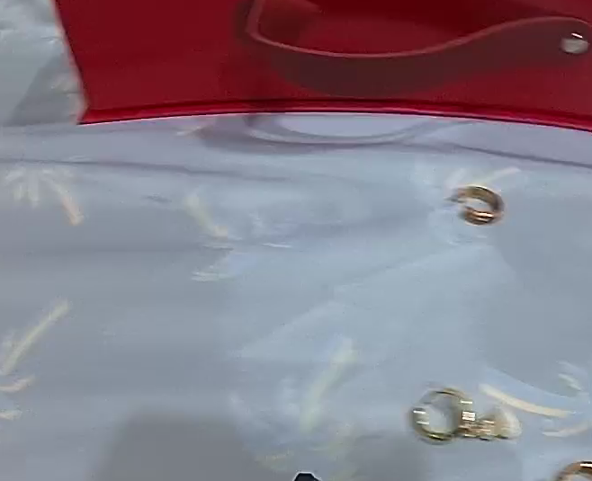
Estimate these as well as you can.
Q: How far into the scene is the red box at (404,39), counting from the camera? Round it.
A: I'd estimate 22 centimetres.
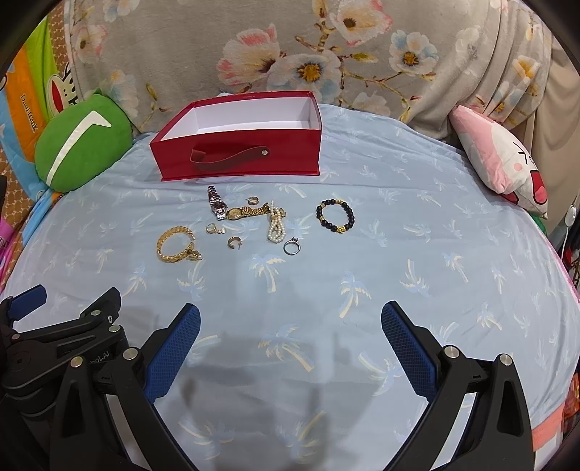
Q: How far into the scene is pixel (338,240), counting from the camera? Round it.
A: I'd estimate 29 centimetres.
